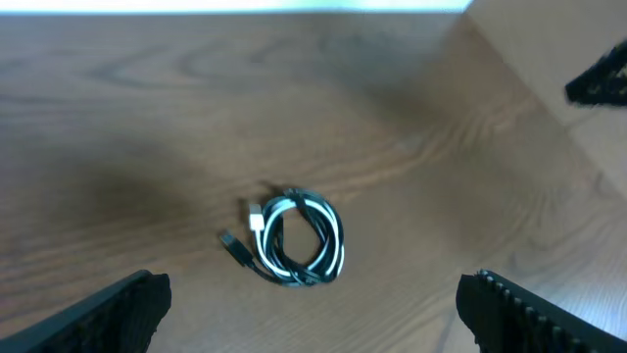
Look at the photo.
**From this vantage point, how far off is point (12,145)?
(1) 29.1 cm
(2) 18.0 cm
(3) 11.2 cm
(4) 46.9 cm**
(1)

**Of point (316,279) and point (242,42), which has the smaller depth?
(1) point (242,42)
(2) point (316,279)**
(2)

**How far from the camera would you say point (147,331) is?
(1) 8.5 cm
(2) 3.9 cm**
(1)

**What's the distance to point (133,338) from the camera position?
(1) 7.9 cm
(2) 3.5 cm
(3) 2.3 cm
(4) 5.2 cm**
(1)

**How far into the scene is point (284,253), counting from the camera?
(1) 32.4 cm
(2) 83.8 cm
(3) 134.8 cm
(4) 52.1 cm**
(1)

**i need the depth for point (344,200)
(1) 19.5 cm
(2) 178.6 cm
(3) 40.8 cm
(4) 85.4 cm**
(3)

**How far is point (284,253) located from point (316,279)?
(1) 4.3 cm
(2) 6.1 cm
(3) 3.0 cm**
(1)

